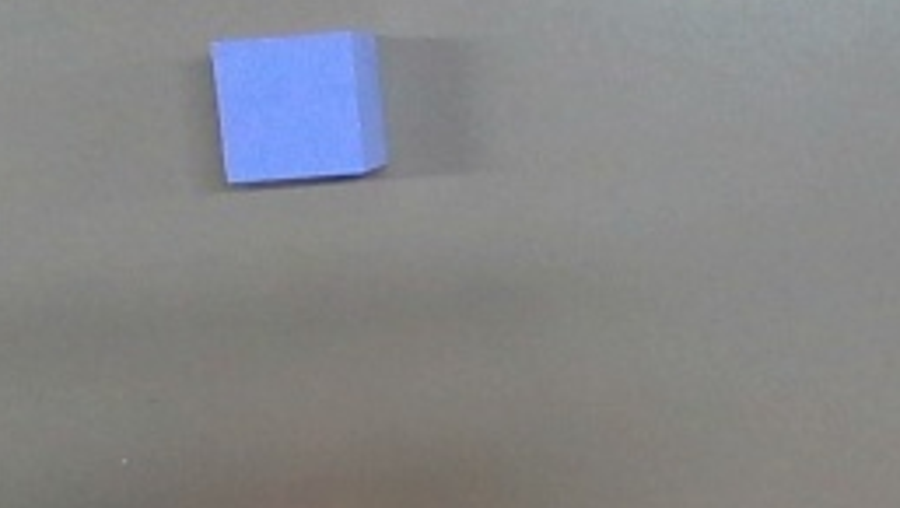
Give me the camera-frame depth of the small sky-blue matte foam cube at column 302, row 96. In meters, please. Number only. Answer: 0.569
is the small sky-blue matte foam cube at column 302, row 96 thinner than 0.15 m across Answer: yes
